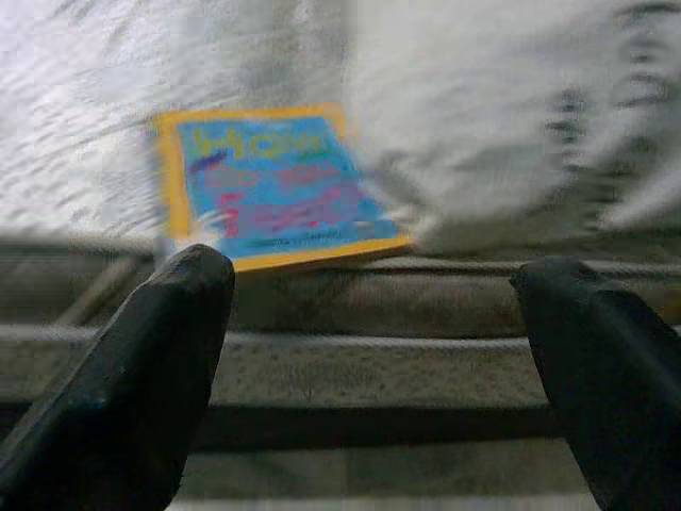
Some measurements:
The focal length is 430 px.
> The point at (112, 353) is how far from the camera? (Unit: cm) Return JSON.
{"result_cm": 6.0}
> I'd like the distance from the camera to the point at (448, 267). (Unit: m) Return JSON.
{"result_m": 0.326}
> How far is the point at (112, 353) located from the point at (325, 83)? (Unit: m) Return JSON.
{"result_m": 0.491}
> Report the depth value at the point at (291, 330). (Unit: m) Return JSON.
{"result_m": 0.343}
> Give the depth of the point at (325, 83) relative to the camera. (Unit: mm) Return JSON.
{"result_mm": 503}
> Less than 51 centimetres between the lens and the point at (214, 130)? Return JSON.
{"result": true}
